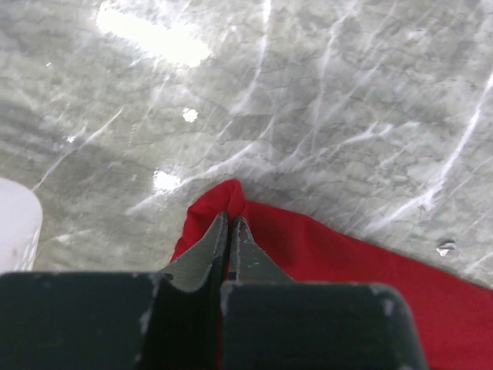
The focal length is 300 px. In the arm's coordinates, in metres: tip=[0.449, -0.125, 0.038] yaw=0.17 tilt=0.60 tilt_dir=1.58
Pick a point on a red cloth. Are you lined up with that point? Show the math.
Red cloth: at (452, 308)
Where the gripper would land if lowered straight down: (232, 213)
Error right in the picture ≈ 0.147 m
Error up in the picture ≈ -0.074 m
Picture right, in the arm's axes = (cos(yaw), sin(yaw)) = (cos(0.17), sin(0.17)) = (0.986, 0.169)
Picture up, in the arm's axes = (-sin(yaw), cos(yaw)) = (-0.169, 0.986)
Move = error right × picture right + error up × picture up = 0.147 × (0.986, 0.169) + (-0.074) × (-0.169, 0.986) = (0.157, -0.048) m
New position = tip + move = (0.449, -0.125) + (0.157, -0.048) = (0.606, -0.173) m
Length of the move = √(0.157² + (-0.048)²) = 0.164 m
Lined up (within 0.02 m)? 0.164 ≥ 0.02, so no
